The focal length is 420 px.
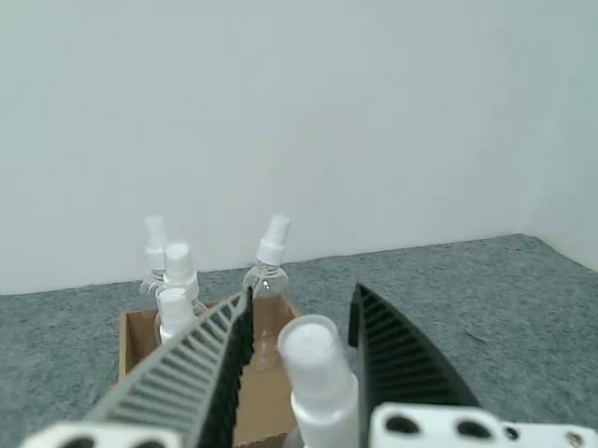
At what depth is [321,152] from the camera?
54.9cm

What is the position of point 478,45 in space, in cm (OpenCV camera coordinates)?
(24.8, -24.8, 57.8)

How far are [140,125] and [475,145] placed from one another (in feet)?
1.593

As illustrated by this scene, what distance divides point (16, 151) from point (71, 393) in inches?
9.34

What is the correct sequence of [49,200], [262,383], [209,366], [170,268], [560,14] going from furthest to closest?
[560,14]
[49,200]
[262,383]
[170,268]
[209,366]

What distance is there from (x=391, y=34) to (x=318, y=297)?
13.23 inches

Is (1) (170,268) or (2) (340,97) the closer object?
(1) (170,268)

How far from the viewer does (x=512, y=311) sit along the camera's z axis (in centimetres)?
53.6

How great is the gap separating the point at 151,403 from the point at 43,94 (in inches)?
16.42

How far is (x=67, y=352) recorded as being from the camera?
0.390 metres

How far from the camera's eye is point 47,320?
0.428 meters

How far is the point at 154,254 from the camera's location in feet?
1.064

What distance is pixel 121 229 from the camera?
484mm

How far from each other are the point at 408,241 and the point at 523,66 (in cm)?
30.8

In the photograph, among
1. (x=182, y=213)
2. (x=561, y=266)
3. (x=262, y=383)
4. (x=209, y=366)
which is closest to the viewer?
(x=209, y=366)

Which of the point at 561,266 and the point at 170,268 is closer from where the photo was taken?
the point at 170,268

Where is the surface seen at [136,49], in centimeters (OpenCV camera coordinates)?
(-15.9, -17.4, 41.8)

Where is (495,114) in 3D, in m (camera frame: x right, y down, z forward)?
(0.301, -0.171, 0.643)

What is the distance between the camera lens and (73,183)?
1.457 feet

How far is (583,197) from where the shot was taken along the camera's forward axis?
68.0 cm

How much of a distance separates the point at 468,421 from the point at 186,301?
0.185 metres

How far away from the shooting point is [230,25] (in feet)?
1.451

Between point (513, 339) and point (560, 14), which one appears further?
point (560, 14)
